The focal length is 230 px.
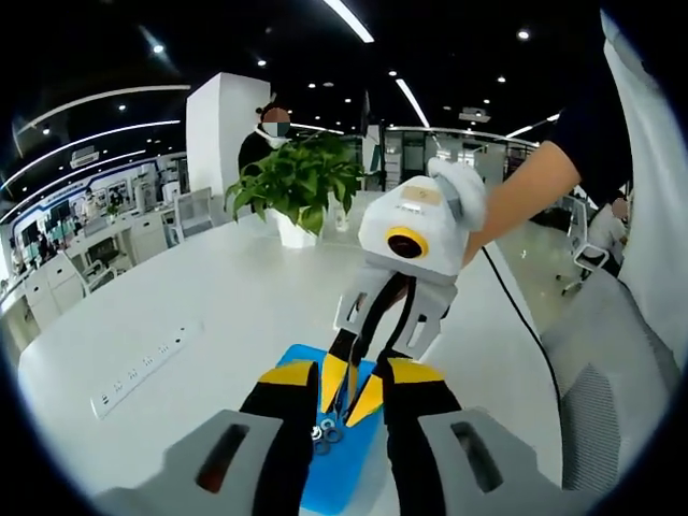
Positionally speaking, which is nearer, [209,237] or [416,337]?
[416,337]

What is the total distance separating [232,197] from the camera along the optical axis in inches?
21.16

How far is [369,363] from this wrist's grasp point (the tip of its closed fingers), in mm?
121

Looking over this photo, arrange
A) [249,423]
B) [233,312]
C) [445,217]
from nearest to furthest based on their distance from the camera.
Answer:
1. [249,423]
2. [445,217]
3. [233,312]

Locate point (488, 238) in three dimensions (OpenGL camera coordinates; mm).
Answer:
(148, 22, -205)

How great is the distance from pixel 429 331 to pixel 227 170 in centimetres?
324.2

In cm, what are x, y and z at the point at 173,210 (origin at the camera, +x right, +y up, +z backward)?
(-191.7, 54.3, -191.4)

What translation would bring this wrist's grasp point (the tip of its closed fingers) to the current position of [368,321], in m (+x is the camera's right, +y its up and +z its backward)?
(0.012, 0.011, -0.053)

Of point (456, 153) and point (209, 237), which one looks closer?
point (209, 237)

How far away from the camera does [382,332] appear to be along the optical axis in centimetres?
33.8

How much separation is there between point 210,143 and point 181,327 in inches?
123.61

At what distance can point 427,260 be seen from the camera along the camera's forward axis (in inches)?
5.55

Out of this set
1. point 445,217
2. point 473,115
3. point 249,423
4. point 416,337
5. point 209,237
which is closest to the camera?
point 249,423

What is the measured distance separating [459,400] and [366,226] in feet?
0.777

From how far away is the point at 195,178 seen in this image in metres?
2.775

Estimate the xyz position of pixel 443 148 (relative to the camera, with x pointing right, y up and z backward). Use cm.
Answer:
(241.7, 280.5, -491.1)

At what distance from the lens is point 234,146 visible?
2.604 meters

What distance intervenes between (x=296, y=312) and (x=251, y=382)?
0.162 metres

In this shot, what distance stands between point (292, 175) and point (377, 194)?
116.4 centimetres

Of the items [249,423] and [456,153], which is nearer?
[249,423]

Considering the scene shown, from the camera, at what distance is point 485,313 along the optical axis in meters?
0.354

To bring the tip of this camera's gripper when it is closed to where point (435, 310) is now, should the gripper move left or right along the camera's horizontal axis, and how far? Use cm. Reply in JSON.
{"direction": "right", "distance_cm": 6.1}

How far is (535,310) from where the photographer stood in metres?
1.445

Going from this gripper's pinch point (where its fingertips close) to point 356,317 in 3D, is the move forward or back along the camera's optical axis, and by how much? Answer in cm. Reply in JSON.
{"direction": "forward", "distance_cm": 5.3}

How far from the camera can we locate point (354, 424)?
12.9 centimetres

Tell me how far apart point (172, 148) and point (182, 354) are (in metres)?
6.449

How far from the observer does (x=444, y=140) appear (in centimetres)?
481.0
